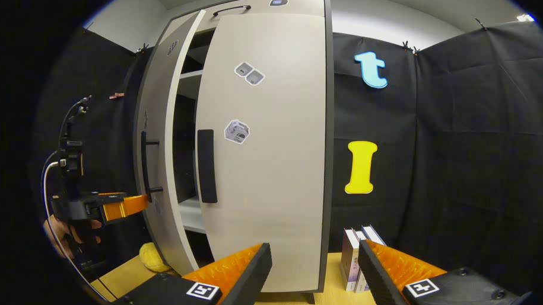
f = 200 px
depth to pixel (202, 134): 35.0 cm
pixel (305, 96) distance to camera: 35.1 cm
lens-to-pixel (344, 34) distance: 93.5 cm
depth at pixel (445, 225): 59.2 cm
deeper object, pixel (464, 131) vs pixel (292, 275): pixel (464, 131)
